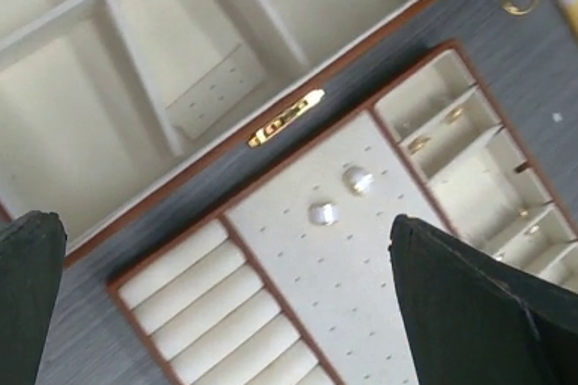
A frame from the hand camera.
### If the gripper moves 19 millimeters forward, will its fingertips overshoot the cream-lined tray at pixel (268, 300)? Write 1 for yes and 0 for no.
0

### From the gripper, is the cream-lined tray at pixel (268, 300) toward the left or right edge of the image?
right

